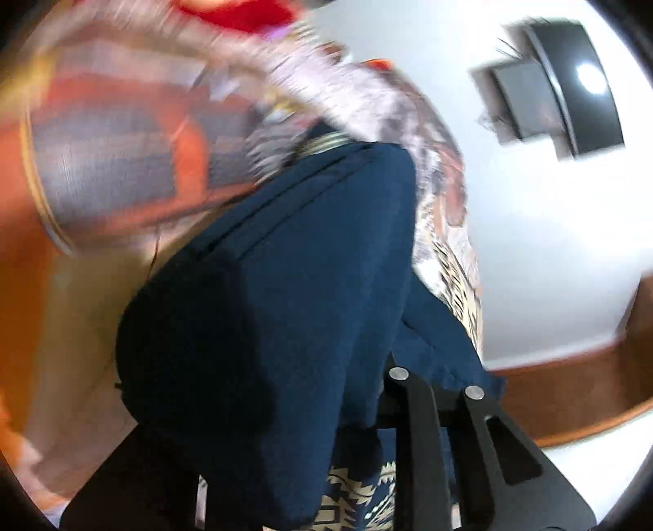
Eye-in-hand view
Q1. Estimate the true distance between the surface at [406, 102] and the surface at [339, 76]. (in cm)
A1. 17.3 centimetres

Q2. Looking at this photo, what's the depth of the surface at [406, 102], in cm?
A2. 37.9 centimetres

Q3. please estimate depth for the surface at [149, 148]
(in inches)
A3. 2.5 inches

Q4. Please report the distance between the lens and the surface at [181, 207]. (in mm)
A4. 84 millimetres

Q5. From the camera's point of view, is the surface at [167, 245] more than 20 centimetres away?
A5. no

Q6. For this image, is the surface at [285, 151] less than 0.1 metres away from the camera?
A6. no

